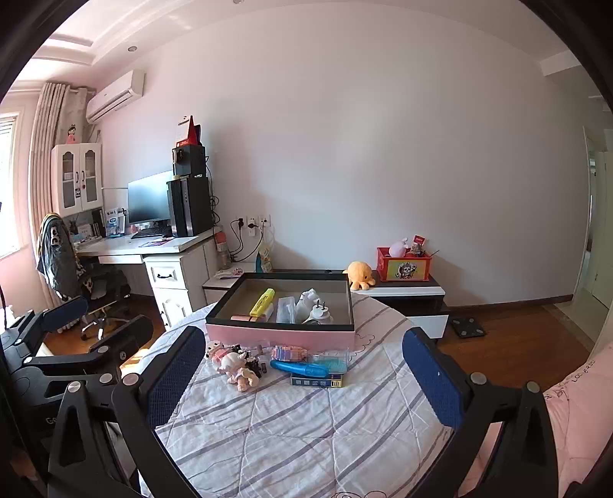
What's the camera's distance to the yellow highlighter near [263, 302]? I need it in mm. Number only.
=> 512
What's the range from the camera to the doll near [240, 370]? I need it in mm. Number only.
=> 330
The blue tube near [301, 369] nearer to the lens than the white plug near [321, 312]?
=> Yes
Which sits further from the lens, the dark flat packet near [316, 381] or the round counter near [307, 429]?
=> dark flat packet
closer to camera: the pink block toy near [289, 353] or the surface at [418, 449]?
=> surface at [418, 449]
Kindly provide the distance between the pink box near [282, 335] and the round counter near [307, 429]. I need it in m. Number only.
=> 0.181
